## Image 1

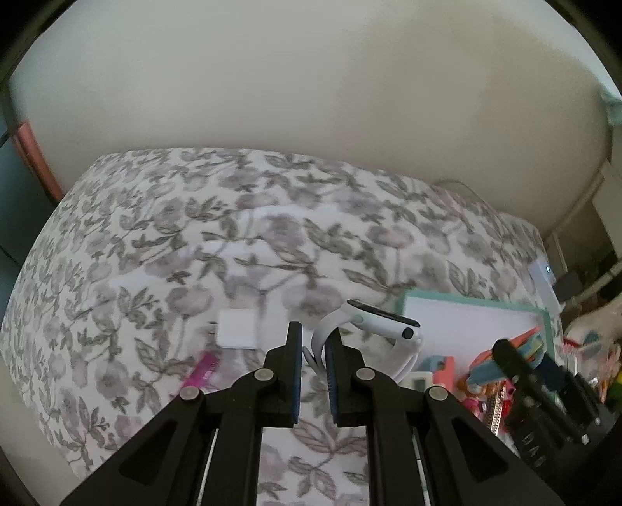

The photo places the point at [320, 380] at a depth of 23 centimeters.
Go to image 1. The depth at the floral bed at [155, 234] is 32 centimeters.
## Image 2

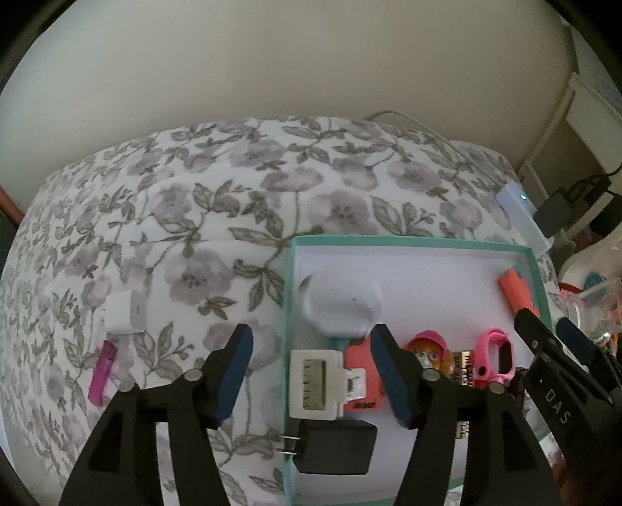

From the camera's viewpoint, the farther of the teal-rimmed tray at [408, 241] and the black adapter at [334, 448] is the teal-rimmed tray.
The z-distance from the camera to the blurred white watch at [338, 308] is 17 centimeters.
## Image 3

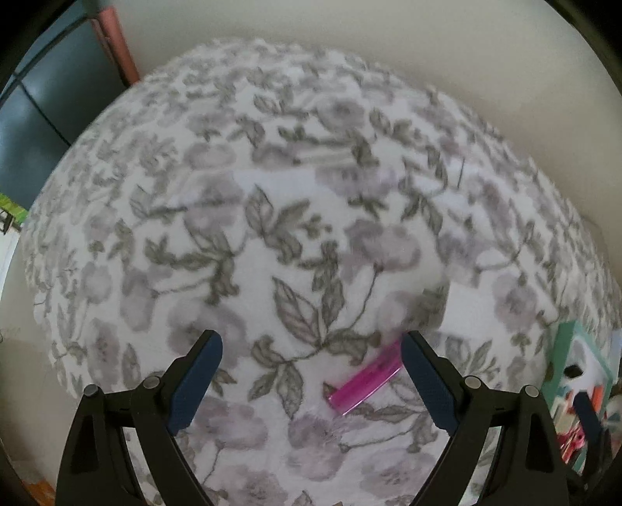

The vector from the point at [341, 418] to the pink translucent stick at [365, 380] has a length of 4 centimeters.
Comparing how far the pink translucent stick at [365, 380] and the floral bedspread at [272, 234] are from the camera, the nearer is the pink translucent stick.
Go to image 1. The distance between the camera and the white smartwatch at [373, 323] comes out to 10 centimeters.
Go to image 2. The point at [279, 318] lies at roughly 20 centimeters from the camera.
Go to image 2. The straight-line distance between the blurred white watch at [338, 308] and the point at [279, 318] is 6 centimeters.
